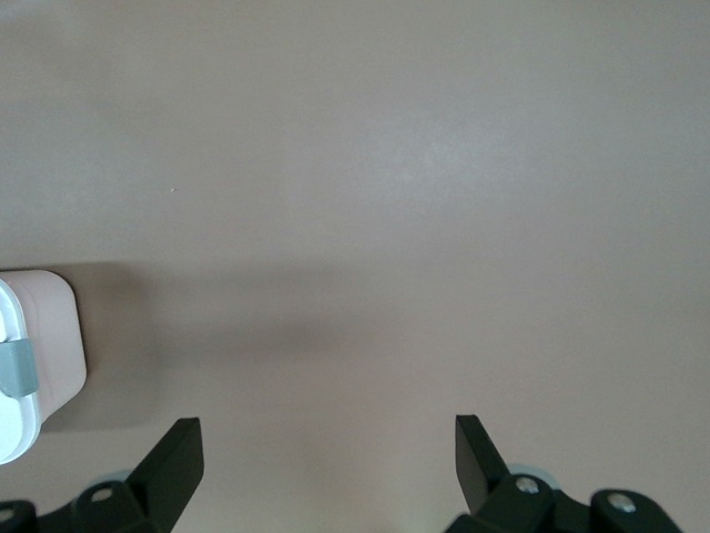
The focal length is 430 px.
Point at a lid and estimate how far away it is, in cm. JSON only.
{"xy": [20, 421], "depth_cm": 49.0}
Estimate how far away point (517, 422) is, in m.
0.64
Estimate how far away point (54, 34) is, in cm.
57.3
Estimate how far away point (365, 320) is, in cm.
62.4
